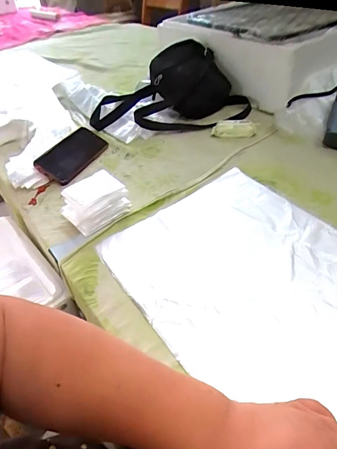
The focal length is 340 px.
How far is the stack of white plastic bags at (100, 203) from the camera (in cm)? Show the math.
Edge pixels: (66, 218), (122, 183)
Physical span ~ 11.3 cm
Span in the image = sqrt((122 - 66)**2 + (218 - 183)**2) = 66 px
Distance = focal length * physical span / span in the image = 340 * 11.3 / 66 = 58.2 cm
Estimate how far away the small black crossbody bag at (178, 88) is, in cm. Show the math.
Edge pixels: (89, 119), (230, 82)
Physical span ~ 34.3 cm
Span in the image = sqrt((230 - 89)**2 + (119 - 82)**2) = 146 px
Distance = focal length * physical span / span in the image = 340 * 34.3 / 146 = 79.9 cm
